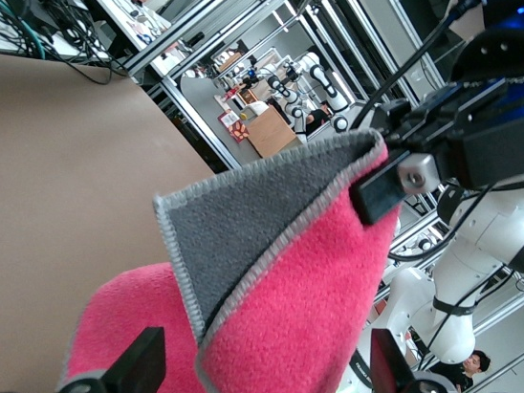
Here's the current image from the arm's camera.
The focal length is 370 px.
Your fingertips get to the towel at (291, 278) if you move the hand 10 millimeters to the right, 31 millimeters up and 15 millimeters back.
